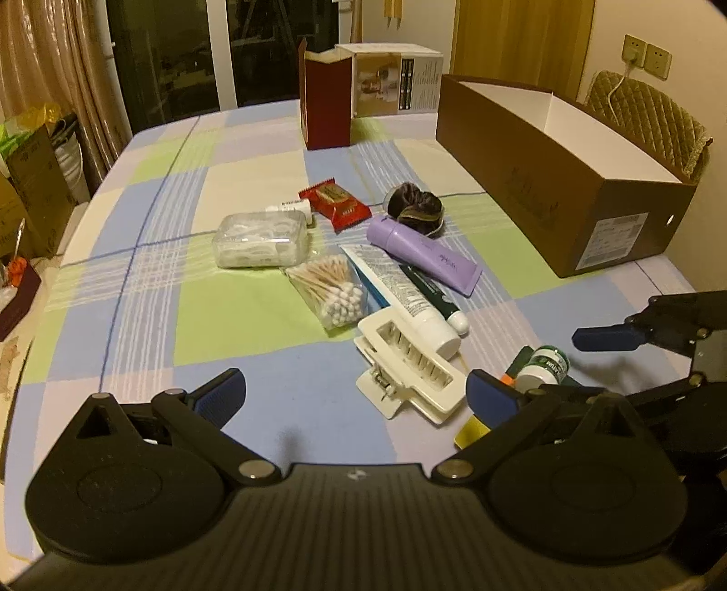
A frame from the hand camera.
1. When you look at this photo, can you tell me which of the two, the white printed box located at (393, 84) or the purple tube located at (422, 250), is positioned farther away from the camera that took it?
The white printed box
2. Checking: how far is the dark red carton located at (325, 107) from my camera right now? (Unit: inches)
17.1 inches
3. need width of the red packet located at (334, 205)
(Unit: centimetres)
3.6 centimetres
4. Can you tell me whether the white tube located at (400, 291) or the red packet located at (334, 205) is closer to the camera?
The white tube
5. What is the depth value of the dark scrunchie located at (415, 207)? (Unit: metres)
0.324 metres
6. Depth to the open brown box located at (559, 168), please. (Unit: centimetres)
26.6 centimetres
